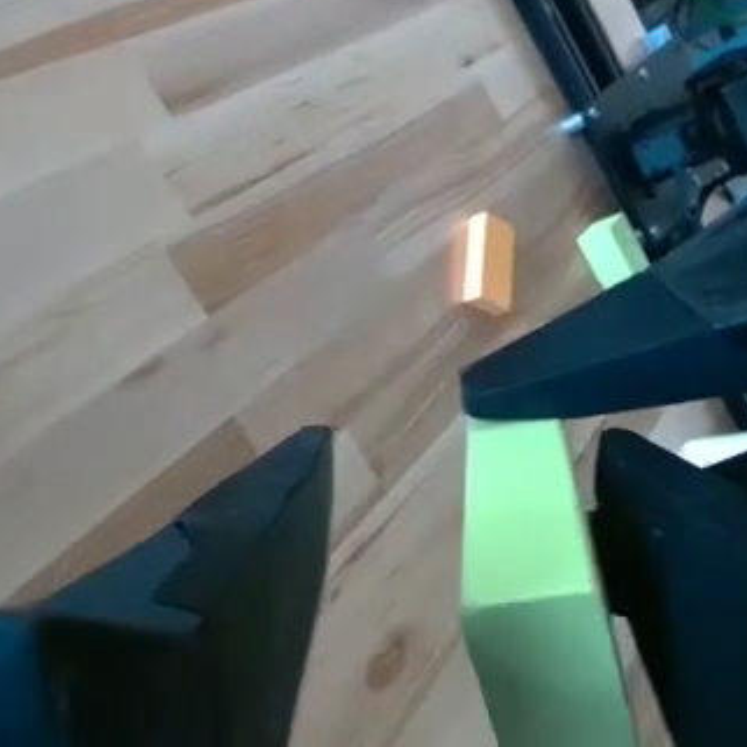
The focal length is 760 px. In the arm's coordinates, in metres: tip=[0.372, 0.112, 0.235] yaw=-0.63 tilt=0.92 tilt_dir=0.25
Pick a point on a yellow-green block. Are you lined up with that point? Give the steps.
Yellow-green block: at (536, 622)
Going straight down, the gripper lands at: (479, 466)
Offset right in the image: about -0.017 m, ignoring height (the point only appears right of the landing spot because of the viewpoint)
Offset up in the image: about -0.020 m
Image right, in the arm's axes = (cos(yaw), sin(yaw)) = (cos(-0.63), sin(-0.63)) = (0.808, -0.589)
Image up, in the arm's axes = (-sin(yaw), cos(yaw)) = (0.589, 0.808)
Move = offset right * image right + offset up * image up = -0.017 * (0.808, -0.589) + (-0.020) * (0.589, 0.808) = (-0.026, -0.006) m
New position = tip + move = (0.372, 0.112) + (-0.026, -0.006) = (0.346, 0.106) m
Distance to move = sqrt((-0.026)^2 + (-0.006)^2) = 0.027 m
Lined up (within 0.02 m)? 0.027 >= 0.02, so no
